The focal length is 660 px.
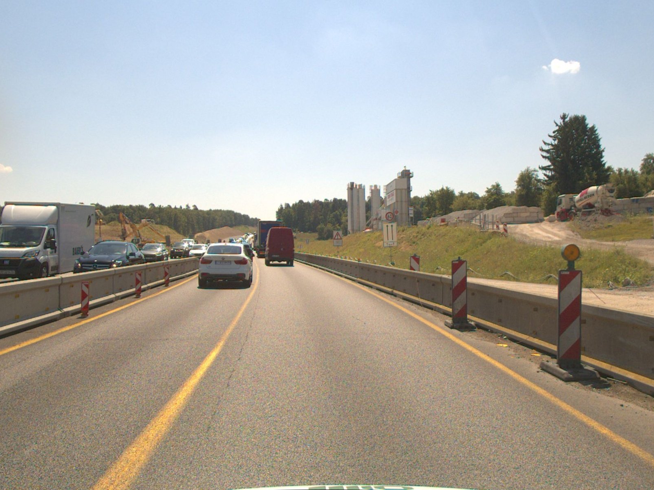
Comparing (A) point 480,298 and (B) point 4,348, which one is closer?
(B) point 4,348

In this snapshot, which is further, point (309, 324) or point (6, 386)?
point (309, 324)

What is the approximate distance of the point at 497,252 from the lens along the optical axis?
44936 mm

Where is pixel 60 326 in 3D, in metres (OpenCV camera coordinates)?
(-4.90, 1.42, 12.13)

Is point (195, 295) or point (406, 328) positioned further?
point (195, 295)

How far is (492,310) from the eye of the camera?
473 inches

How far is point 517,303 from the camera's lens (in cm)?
1083

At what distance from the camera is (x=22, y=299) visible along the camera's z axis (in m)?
11.1

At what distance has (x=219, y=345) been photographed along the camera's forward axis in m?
9.95

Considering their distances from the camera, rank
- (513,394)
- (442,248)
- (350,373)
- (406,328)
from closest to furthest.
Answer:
(513,394), (350,373), (406,328), (442,248)

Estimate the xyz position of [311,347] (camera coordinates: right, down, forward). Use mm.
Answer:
(-233, 1456, 9814)

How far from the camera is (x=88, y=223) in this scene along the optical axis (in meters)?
29.1

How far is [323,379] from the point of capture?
7.47m

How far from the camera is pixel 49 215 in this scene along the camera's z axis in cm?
2553

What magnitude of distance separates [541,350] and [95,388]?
606 cm

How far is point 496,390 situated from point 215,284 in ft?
60.5

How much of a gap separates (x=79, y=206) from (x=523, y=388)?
24223 mm

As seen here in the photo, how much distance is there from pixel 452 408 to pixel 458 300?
6.38 m

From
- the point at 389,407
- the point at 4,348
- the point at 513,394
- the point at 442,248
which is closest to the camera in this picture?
the point at 389,407

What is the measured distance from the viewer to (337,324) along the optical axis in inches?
501

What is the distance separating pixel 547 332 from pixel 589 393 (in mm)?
2801

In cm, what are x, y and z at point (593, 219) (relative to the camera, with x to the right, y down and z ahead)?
(2508, -232, 6209)

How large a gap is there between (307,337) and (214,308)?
5.12 meters
